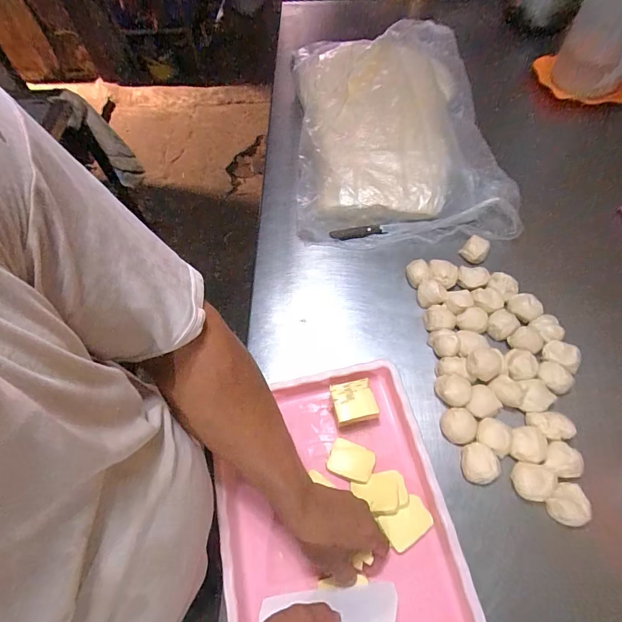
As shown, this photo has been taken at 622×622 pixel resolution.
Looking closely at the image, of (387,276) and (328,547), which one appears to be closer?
(328,547)

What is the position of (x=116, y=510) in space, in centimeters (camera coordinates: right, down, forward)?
(-13.3, 13.7, 25.0)

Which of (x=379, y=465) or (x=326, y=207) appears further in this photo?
(x=326, y=207)

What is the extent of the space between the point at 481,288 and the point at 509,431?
224mm

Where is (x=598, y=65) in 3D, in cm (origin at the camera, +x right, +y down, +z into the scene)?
(59.3, -50.7, 75.3)

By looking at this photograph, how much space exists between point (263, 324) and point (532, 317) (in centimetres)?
42.7

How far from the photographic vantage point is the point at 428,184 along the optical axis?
2.186 feet

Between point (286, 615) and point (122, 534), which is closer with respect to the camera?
point (122, 534)

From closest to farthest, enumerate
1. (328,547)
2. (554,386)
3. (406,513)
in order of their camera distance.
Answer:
(328,547)
(406,513)
(554,386)

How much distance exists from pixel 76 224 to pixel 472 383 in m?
0.517

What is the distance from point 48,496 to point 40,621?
76 mm

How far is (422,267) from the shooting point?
614mm

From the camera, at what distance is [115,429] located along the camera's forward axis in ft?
0.761

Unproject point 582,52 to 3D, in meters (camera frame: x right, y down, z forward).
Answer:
(0.577, -0.548, 0.774)

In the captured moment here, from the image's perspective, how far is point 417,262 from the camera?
62.2 cm

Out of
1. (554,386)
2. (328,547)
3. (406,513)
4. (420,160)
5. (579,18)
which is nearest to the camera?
(328,547)

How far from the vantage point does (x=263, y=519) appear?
0.464 metres

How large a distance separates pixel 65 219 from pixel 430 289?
518mm

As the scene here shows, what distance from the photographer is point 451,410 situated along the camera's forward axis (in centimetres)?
51.6

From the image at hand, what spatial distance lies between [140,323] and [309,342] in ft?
1.171

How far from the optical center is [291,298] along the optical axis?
63.1 cm

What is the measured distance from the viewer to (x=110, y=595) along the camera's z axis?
244 millimetres

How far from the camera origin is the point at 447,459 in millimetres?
505
